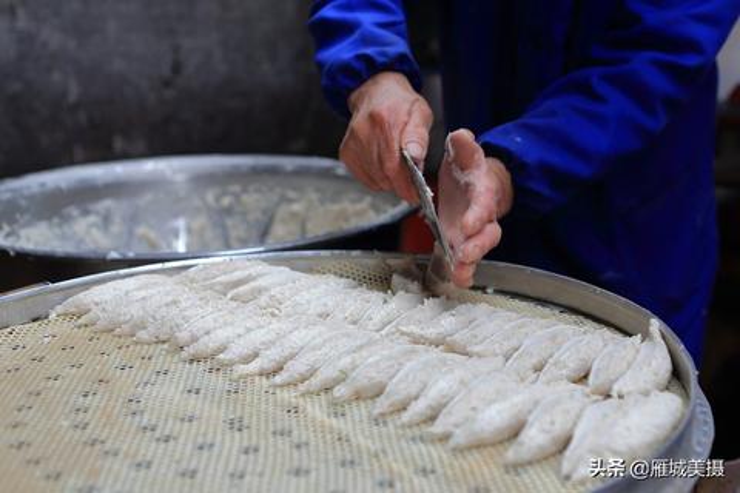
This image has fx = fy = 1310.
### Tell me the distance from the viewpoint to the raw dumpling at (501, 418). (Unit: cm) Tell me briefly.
From where the picture was taken, the raw dumpling at (501, 418) is about 100.4cm away.

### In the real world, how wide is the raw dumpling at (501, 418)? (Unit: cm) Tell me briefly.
From the image, the width of the raw dumpling at (501, 418) is estimated at 2.8cm.

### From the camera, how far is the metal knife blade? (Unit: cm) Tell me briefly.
The metal knife blade appears at a camera distance of 117.7cm.

